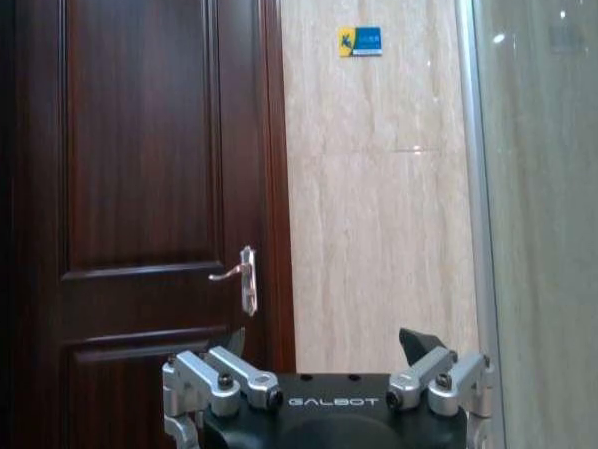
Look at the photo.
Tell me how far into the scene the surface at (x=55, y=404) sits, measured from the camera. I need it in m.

0.885

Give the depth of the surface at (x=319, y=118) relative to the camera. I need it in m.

0.892

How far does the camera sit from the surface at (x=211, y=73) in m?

0.972

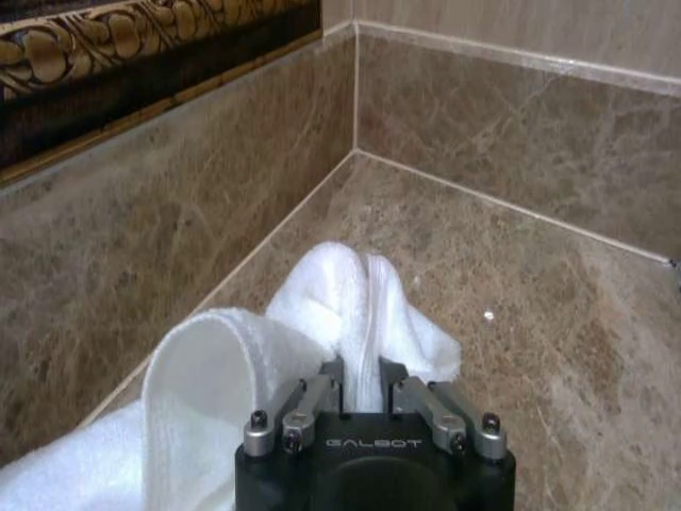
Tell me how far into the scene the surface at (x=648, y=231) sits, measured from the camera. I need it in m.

0.346

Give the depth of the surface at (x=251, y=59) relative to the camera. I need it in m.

0.285

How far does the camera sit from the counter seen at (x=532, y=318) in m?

0.301

